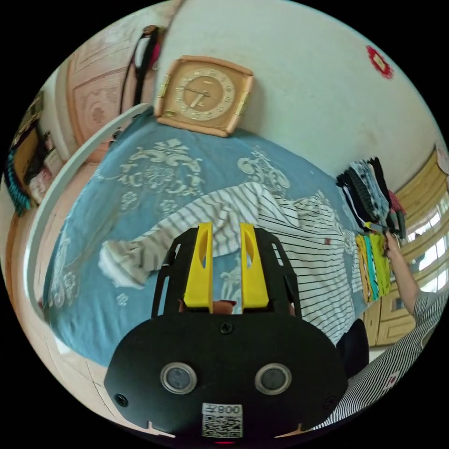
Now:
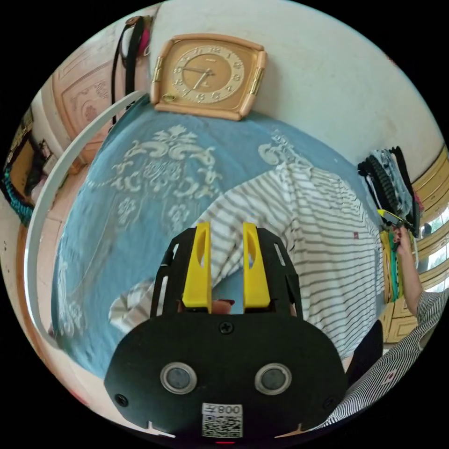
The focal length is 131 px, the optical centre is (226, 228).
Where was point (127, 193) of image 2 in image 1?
[131, 188]
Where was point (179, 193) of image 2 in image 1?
[170, 191]
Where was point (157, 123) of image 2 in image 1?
[158, 134]
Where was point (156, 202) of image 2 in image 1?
[152, 196]
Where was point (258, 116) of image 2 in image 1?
[242, 133]
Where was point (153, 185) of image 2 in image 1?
[151, 184]
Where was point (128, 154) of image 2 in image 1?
[133, 157]
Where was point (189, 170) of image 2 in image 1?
[180, 175]
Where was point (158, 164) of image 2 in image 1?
[156, 168]
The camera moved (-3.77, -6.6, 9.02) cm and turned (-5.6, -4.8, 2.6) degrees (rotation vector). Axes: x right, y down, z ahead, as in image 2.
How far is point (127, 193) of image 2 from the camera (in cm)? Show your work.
Same point in image 1: (131, 188)
Lens distortion: too large to triangulate
Estimated depth ≈ 28.5 cm
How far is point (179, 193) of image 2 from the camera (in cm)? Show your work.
Same point in image 1: (170, 191)
Lens distortion: too large to triangulate
Estimated depth ≈ 32.0 cm
